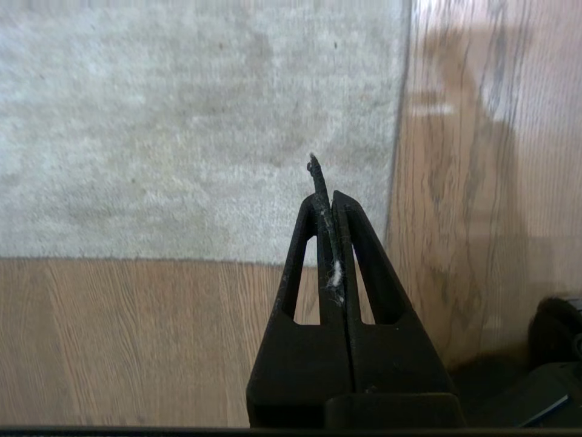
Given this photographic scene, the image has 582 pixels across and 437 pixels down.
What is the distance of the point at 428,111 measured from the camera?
485 millimetres

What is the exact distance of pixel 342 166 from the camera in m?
0.48

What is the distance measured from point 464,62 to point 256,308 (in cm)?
42.1

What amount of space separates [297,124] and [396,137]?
4.95 inches

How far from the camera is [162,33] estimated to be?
46.5 centimetres

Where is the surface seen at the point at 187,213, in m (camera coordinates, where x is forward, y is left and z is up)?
(0.522, 0.137, 0.007)

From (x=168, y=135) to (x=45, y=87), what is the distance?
16.2cm

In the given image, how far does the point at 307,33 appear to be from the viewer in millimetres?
457

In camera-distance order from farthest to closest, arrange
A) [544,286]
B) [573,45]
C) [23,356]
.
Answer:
[23,356]
[544,286]
[573,45]

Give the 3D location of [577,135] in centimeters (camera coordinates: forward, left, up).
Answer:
(48.3, -35.8, 10.4)

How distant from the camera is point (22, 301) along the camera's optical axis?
0.59 m

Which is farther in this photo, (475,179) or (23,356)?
(23,356)

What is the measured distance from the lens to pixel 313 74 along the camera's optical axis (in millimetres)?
467

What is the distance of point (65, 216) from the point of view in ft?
1.75

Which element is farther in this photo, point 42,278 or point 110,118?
point 42,278

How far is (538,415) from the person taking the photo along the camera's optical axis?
1.133ft

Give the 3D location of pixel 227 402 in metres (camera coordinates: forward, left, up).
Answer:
(0.614, 0.101, -0.290)

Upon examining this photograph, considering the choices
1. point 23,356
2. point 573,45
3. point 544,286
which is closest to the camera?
point 573,45

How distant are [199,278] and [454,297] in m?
0.36

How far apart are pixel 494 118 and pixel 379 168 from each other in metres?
0.15

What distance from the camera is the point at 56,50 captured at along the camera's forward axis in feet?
1.56

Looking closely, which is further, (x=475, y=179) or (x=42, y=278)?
(x=42, y=278)

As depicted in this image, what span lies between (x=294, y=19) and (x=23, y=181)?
411mm
